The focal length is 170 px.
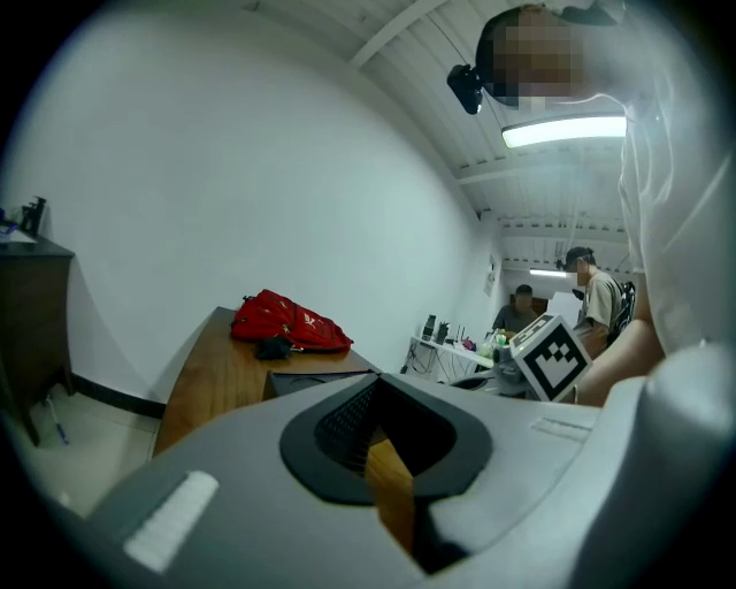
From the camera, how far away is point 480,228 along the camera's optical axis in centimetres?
243.8

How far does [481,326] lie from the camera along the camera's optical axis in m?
2.524

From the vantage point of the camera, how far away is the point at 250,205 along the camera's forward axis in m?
0.685

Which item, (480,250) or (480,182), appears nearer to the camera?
(480,182)

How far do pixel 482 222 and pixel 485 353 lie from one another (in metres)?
2.153

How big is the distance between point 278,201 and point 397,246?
89.8 cm

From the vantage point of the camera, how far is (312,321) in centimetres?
70.8

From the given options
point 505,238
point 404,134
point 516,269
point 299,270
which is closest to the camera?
point 299,270

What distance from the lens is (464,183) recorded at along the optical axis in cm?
185.6

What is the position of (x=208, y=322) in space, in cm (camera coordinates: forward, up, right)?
(48.1, -10.1, -57.0)

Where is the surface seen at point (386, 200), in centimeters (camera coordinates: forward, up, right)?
(120.1, 69.8, 12.8)

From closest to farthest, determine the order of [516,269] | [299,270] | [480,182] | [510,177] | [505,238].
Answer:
[299,270], [510,177], [480,182], [505,238], [516,269]

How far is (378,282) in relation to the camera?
1278 millimetres

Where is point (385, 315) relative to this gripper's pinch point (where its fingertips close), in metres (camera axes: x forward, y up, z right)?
(1.265, -0.120, 0.120)

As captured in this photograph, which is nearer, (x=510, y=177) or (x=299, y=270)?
(x=299, y=270)

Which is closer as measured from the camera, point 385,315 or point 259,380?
point 259,380

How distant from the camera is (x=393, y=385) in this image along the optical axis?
9.4 centimetres

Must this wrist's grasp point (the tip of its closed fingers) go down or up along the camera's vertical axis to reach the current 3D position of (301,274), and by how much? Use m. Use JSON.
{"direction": "up", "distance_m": 0.162}

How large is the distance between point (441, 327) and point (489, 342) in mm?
480

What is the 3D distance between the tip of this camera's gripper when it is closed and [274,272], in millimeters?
883

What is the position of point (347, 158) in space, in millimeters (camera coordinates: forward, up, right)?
(944, 874, -141)

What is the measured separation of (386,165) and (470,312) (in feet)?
7.001

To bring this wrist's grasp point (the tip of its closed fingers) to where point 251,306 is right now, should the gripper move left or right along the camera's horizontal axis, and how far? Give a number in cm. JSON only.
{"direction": "left", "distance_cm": 46.6}

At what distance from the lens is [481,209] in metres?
2.464

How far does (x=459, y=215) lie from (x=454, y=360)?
1.809 m

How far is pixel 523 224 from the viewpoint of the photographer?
2.336m

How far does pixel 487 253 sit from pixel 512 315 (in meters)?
1.216
